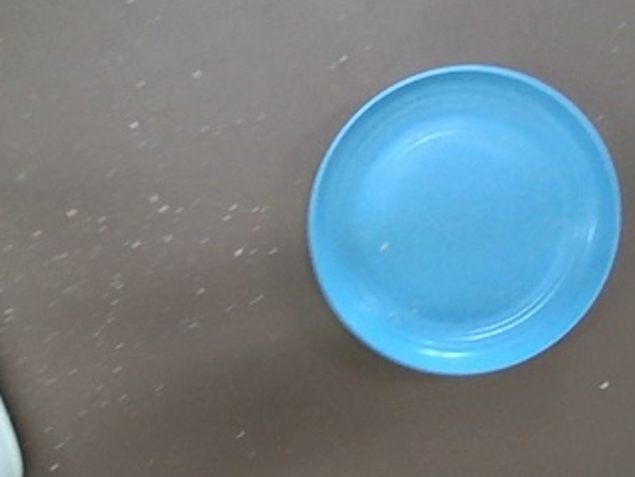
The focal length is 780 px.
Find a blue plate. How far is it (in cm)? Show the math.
Pixel: (465, 219)
Endpoints: (307, 221), (621, 221)
Size in the image = 621 − 307 = 314 px
Real size ≈ 20.0 cm
Distance from the camera = focal length × real size / size in the image = 780 × 20.0 / 314 = 49.7 cm
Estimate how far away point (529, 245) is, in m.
0.512
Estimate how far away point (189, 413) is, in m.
0.531
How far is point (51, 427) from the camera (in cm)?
52.8
